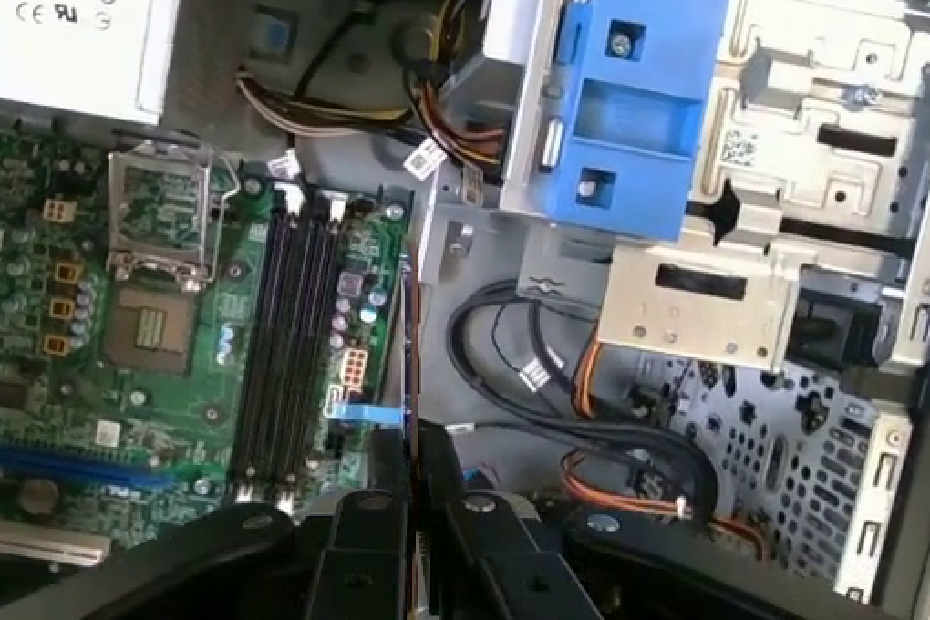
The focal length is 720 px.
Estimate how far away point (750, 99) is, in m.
0.217
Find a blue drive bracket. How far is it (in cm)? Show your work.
Pixel: (640, 42)
Endpoints: (566, 76), (706, 105)
Apparent span = sqrt((706 - 566)^2 + (105 - 76)^2) = 143 px
True span ≈ 4.2 cm
Depth = focal length * true span / apparent span = 720 * 4.2 / 143 = 21.1 cm
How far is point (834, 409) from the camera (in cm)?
25.6
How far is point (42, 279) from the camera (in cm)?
36.0
